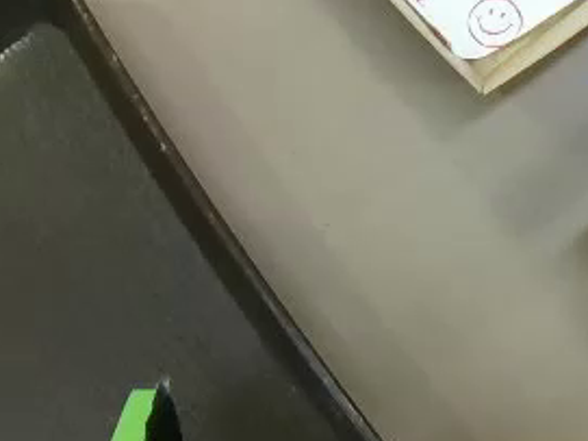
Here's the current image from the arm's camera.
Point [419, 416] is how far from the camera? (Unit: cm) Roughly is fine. ~25 cm
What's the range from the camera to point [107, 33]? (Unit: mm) ~281 mm
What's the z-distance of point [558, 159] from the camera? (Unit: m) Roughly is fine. ~0.24 m
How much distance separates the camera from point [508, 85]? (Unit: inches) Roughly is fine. ~10 in
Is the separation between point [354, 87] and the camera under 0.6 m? yes
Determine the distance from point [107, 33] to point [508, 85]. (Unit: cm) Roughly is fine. ~15 cm
